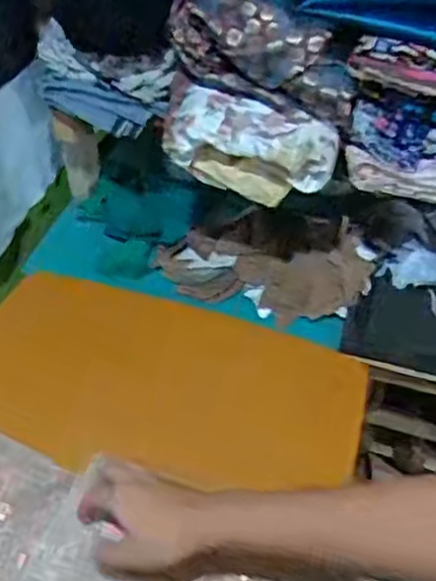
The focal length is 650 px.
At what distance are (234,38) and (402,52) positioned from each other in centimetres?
18.6

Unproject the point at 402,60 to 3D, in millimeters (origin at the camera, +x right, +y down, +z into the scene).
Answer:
(204, -258, 744)

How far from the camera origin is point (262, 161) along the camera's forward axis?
0.787 m

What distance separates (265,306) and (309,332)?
0.079 metres

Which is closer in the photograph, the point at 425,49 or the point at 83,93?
the point at 425,49

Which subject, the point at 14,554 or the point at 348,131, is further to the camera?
the point at 348,131

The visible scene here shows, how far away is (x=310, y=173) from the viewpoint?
793mm

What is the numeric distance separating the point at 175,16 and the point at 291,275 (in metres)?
0.437

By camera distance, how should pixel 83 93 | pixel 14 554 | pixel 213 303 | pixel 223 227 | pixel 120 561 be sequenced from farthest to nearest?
pixel 223 227, pixel 213 303, pixel 83 93, pixel 14 554, pixel 120 561

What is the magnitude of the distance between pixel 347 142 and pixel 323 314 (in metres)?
0.281

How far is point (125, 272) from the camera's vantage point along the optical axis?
1040mm

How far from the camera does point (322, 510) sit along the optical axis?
17.70 inches

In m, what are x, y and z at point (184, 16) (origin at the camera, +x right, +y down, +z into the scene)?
(-0.039, -0.314, 0.735)

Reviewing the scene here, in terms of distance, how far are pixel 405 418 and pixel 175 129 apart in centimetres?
64.4

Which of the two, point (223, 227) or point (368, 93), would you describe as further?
point (223, 227)

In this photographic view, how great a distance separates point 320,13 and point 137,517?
58.2cm

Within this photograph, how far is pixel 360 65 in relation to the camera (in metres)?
0.753

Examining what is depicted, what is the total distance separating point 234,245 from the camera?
106.1cm

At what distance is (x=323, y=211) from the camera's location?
3.557 feet

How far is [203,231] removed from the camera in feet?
3.687

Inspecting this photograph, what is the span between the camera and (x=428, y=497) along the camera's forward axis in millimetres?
424

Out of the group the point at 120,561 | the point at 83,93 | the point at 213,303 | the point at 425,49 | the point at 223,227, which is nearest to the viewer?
the point at 120,561

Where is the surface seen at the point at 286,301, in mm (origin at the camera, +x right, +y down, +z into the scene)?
(100, 15, 992)
